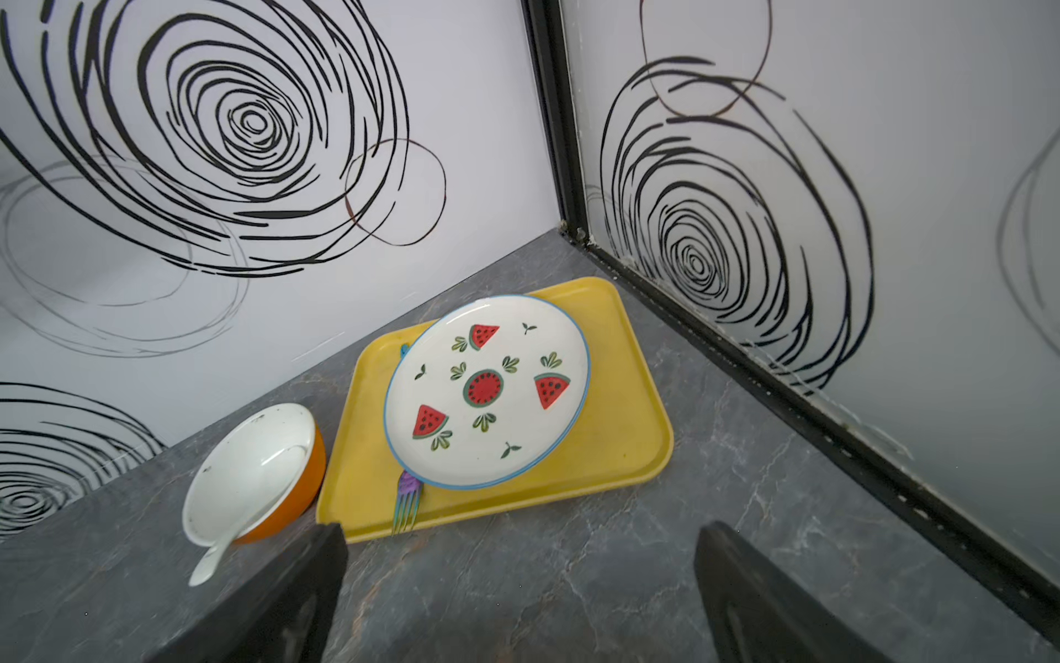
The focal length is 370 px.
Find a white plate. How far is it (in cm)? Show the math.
Pixel: (469, 433)
Edges: (394, 454), (580, 330)
Apparent size = √((580 - 394)² + (454 - 330)²) = 224 px
Real size ≈ 20.0 cm
Depth = focal length × real size / apparent size = 370 × 20.0 / 224 = 33.0 cm
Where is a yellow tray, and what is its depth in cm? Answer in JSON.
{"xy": [616, 450], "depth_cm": 29.7}
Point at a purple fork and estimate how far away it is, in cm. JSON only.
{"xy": [410, 487], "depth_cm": 32.2}
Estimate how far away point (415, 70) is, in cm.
39.7
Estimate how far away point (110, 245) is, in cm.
36.3
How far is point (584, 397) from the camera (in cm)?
30.9
